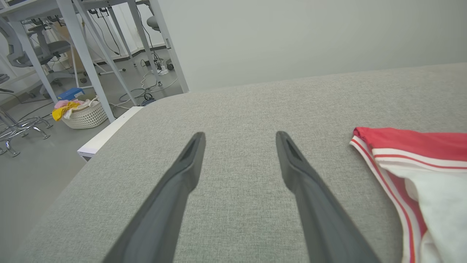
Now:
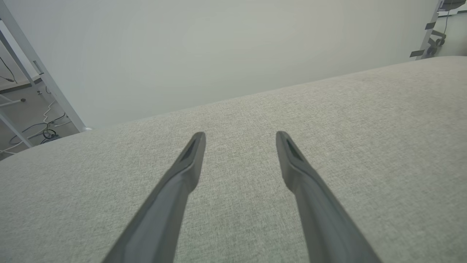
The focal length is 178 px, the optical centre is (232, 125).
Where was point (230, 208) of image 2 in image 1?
[322, 127]
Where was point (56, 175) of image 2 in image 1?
[206, 106]
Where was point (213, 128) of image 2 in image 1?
[305, 90]
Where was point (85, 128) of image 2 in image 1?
[188, 90]
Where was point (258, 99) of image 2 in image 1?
[338, 76]
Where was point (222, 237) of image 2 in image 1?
[319, 137]
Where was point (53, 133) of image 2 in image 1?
[150, 97]
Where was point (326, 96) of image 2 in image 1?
[399, 78]
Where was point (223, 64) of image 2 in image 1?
[304, 48]
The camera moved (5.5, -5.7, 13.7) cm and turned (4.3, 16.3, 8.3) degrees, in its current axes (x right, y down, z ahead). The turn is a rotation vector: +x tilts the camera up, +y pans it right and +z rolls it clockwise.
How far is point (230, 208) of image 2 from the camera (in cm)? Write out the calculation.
Match in image 1: (322, 127)
Lens distortion: small
Corrected for the turn = (322, 127) rotated by (-4.3, -16.3, -8.3) degrees = (266, 131)
Parallax in y = 131 - 208 = -77 px
Pixels from centre = 131 - 125 = 6 px
Depth = (focal length * move down - pixels from centre * move ahead) / parallax = (178 * (-5.7) - 6 * 13.7) / (-77) = (-1014.6 - 82.2) / (-77) = -1096.8 / (-77) = 14.2 cm
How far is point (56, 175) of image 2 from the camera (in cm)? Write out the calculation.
Match in image 1: (206, 106)
Lens distortion: too large to triangulate
Estimated depth: about 20.5 cm
